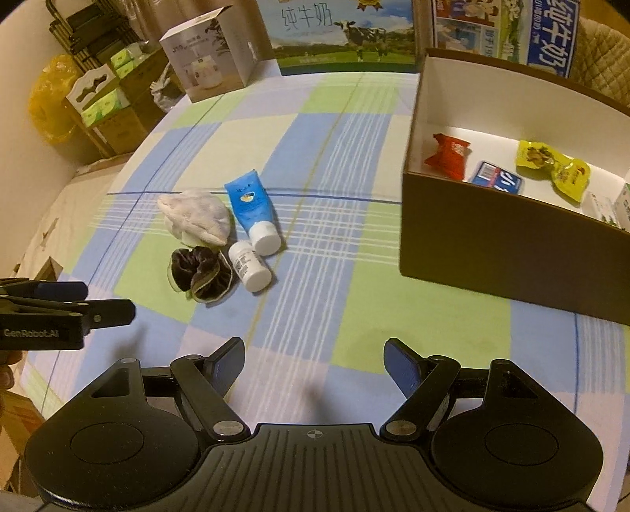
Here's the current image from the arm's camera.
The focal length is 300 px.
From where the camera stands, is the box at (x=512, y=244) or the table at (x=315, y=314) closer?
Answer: the box
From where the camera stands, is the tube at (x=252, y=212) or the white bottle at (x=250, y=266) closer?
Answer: the white bottle
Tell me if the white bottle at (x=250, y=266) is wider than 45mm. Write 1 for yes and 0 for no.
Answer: 0
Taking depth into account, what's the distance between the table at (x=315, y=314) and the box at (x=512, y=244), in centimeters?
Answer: 16.7cm
